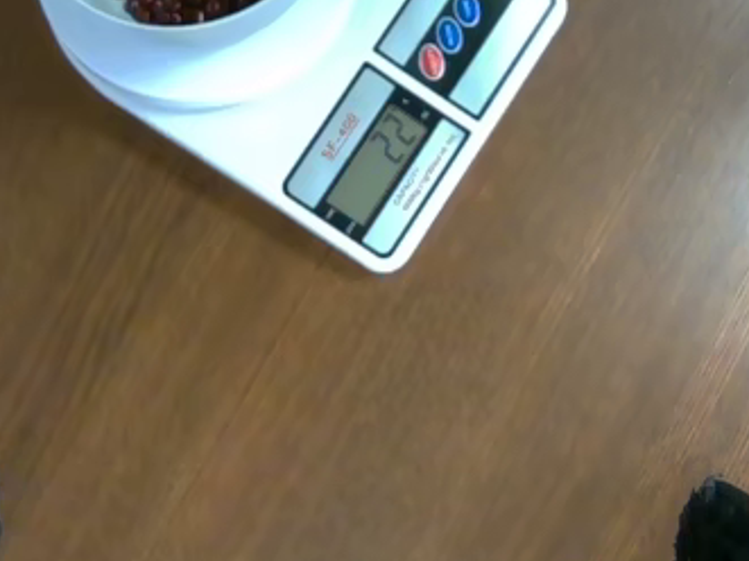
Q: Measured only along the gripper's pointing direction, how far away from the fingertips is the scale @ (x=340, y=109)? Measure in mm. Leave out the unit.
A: 244
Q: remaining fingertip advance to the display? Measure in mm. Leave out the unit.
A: 240
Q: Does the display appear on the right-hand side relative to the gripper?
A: yes
